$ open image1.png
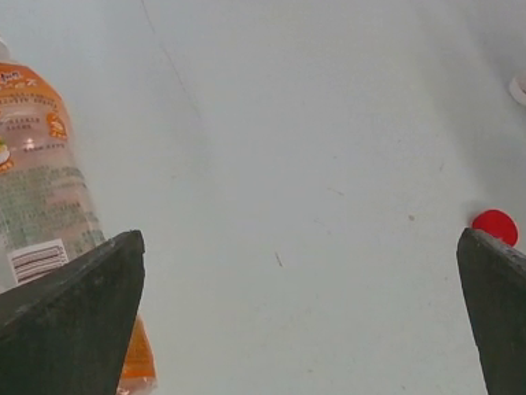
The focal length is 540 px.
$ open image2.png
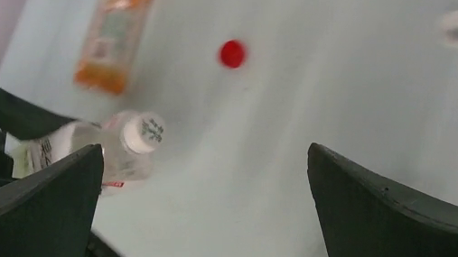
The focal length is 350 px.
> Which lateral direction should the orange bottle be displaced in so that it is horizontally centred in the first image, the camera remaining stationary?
Right.
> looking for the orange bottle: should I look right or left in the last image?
Left.
